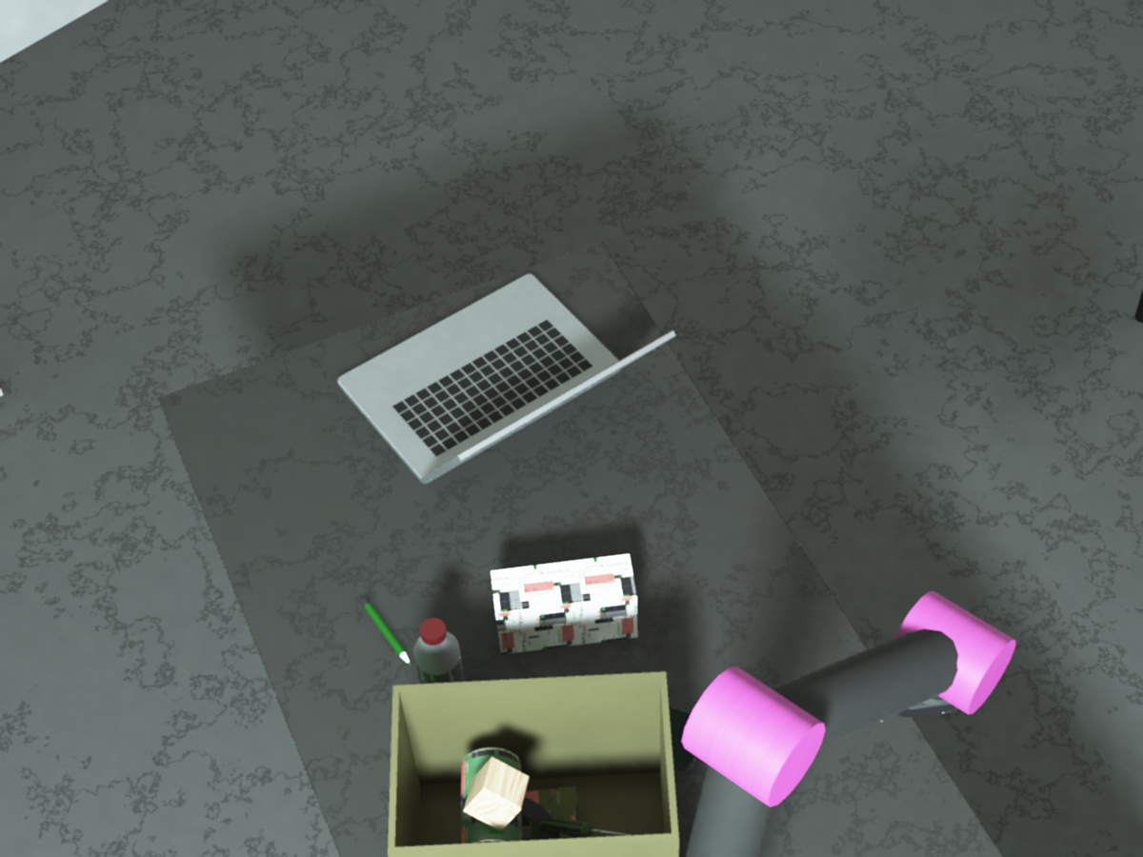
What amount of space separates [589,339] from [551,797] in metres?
0.730

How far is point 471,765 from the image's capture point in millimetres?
2009

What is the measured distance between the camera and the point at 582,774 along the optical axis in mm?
2156

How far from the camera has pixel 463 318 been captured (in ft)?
8.584

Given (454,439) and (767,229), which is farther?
(767,229)

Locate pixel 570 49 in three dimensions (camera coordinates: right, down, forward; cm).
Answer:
(-0.3, -86.5, 415.5)

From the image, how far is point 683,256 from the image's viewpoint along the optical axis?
3.731 meters

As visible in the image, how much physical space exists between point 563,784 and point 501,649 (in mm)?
199

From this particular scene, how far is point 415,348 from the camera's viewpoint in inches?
101.71

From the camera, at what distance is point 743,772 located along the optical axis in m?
1.418

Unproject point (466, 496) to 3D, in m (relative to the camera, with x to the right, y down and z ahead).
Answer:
(-0.141, 0.091, 2.431)

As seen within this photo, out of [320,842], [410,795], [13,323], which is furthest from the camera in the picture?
[13,323]

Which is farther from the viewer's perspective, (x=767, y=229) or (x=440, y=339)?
(x=767, y=229)

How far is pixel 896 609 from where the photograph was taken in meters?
3.175

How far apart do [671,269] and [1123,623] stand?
1.150 m

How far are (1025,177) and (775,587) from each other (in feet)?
5.978

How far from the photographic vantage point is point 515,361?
2.561 metres
